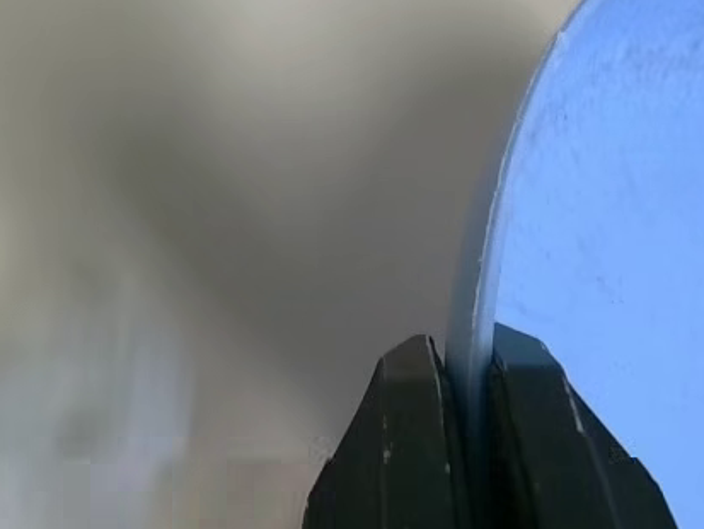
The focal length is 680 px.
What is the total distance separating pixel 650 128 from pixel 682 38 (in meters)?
0.022

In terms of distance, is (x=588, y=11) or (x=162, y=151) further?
(x=162, y=151)

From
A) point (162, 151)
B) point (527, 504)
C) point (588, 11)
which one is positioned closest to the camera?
point (527, 504)

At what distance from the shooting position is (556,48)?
0.361 feet

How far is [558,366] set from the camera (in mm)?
76

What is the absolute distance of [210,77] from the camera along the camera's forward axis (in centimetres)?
17.7

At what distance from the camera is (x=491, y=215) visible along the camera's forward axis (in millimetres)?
83

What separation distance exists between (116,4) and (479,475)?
0.476 ft

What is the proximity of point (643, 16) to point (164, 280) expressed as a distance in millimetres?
119

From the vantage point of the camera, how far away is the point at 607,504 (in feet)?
0.201

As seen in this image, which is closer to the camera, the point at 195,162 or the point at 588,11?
the point at 588,11

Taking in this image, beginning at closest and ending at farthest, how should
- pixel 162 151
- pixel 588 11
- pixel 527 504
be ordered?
pixel 527 504
pixel 588 11
pixel 162 151

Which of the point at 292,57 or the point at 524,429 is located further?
the point at 292,57

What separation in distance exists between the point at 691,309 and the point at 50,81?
15.3 cm

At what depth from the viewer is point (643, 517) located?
2.39 inches

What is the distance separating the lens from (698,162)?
0.158m

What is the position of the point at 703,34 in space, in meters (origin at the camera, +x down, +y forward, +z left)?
(-0.053, 0.153, -0.081)

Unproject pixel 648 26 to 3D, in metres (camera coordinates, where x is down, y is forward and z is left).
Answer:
(-0.050, 0.142, -0.063)

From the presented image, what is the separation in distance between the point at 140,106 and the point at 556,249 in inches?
4.06

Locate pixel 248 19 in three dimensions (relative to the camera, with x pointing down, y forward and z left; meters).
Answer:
(-0.066, 0.188, 0.028)

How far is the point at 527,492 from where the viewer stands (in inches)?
2.47

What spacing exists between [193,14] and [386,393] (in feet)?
0.452

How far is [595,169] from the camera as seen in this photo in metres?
0.134
